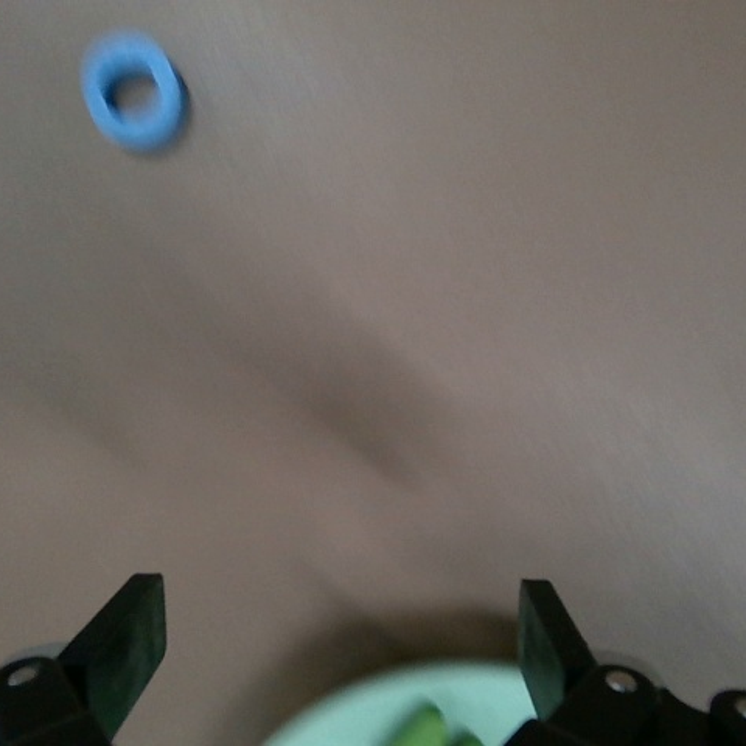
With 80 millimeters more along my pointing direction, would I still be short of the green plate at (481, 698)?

nope

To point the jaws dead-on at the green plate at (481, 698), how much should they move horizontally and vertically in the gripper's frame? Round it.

5 centimeters right / 6 centimeters down

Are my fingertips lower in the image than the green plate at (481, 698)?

nope

